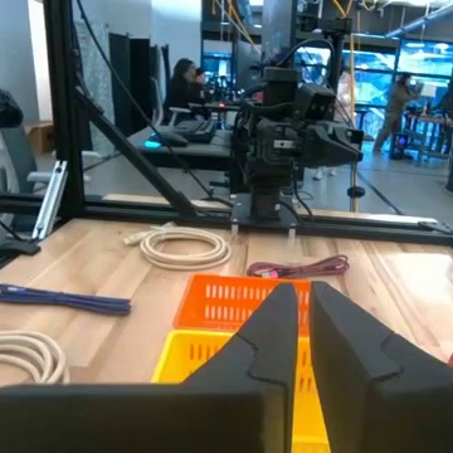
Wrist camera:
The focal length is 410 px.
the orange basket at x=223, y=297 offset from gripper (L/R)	Left by 6.0 centimeters.
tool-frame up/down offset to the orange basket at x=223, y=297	Down by 18.0 centimeters.
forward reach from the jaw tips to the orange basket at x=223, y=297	31.3 centimeters.
